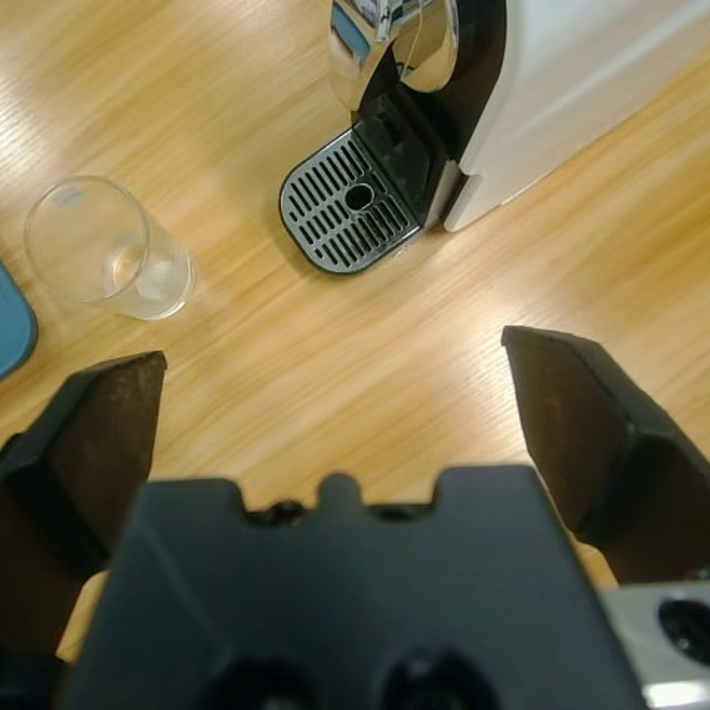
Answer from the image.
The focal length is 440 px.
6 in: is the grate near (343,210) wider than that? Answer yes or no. No
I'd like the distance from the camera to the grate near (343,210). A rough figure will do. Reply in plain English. The distance from the camera to the grate near (343,210) is 12 in.
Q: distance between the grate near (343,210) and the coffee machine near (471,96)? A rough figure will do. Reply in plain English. The direct distance between the grate near (343,210) and the coffee machine near (471,96) works out to 5 in.
